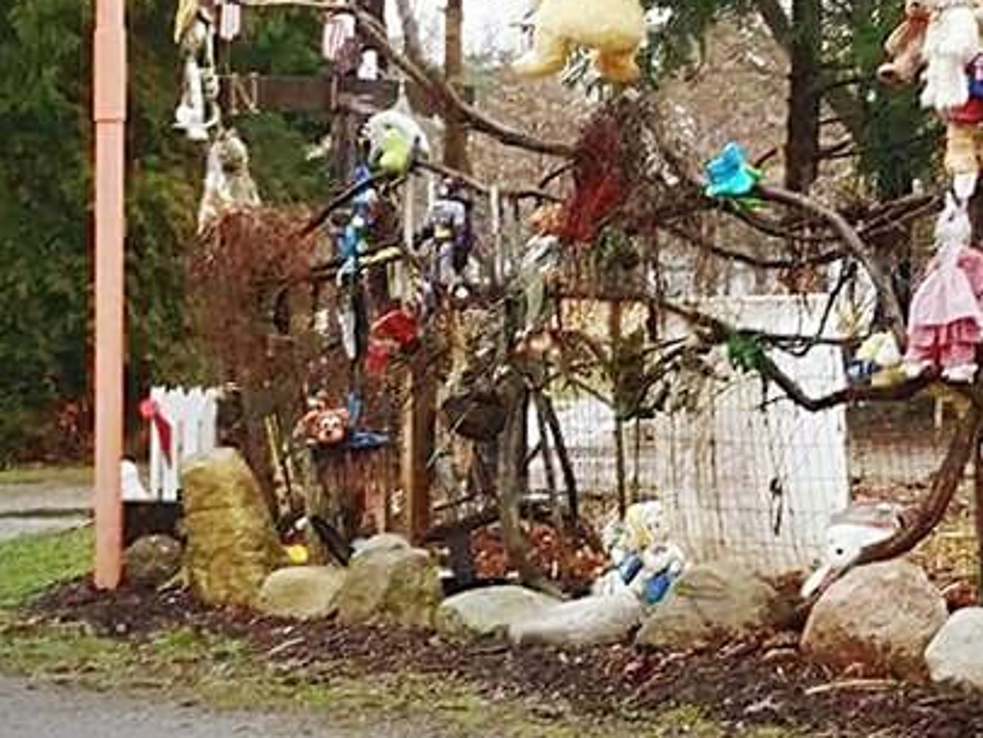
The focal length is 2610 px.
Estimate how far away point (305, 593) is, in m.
9.34
